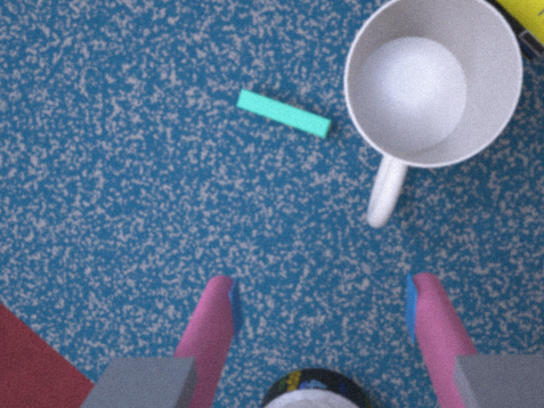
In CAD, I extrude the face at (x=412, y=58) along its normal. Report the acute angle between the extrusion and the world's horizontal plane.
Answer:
around 90°
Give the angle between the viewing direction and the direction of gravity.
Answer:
around 14°
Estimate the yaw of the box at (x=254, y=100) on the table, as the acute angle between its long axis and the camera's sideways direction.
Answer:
around 19°
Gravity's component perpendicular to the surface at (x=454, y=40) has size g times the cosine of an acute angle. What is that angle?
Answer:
around 85°
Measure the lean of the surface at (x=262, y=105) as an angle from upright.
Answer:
around 90°
